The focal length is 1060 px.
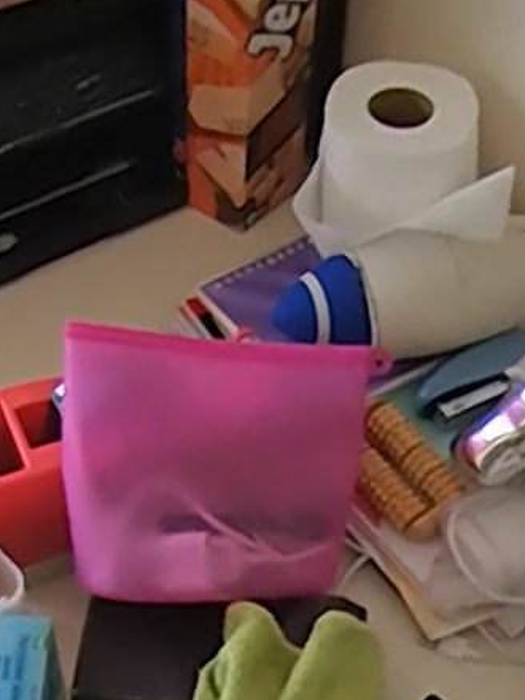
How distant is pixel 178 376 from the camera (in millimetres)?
596

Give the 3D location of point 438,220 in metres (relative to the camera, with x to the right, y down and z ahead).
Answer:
(0.110, -0.081, 0.676)

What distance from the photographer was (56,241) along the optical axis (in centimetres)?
85.0

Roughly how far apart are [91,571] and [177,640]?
0.195 feet

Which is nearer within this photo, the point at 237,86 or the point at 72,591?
the point at 72,591

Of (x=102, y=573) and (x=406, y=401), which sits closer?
(x=102, y=573)

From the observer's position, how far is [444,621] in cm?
62.3

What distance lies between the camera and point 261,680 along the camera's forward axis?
53.7cm

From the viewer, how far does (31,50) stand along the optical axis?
785 millimetres

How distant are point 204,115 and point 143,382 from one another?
1.003 feet

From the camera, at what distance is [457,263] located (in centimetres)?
67.0

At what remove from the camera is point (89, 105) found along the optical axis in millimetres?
802

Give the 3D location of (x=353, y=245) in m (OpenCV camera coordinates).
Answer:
(0.060, -0.069, 0.708)

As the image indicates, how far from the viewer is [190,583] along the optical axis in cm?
56.2

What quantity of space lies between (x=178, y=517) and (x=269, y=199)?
14.97 inches

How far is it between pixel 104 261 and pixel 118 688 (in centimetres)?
40.4

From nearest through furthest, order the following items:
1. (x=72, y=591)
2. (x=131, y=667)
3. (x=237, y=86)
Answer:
1. (x=131, y=667)
2. (x=72, y=591)
3. (x=237, y=86)

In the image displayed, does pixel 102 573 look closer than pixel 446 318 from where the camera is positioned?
Yes

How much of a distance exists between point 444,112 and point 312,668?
376mm

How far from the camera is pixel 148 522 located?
0.576m

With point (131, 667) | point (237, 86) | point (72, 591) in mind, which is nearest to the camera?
point (131, 667)

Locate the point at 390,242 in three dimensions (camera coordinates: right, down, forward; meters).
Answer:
(0.082, -0.069, 0.688)

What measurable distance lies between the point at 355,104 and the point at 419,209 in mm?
96
